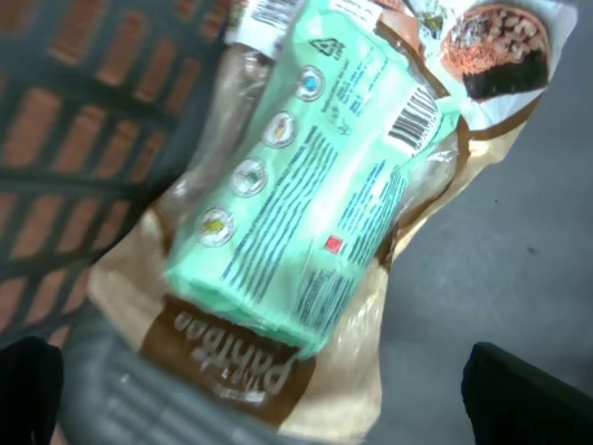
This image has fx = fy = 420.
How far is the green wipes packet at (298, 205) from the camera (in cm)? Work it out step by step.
Physical span ≈ 12.1 cm
Edges: (231, 321), (391, 46)
Apparent span = √((391 - 231)² + (321 - 46)²) = 318 px
Depth = focal length × physical span / apparent span = 420 × 12.1 / 318 = 16.0 cm
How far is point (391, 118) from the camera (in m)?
0.16
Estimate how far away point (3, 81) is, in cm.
11.3
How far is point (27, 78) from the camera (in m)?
0.12
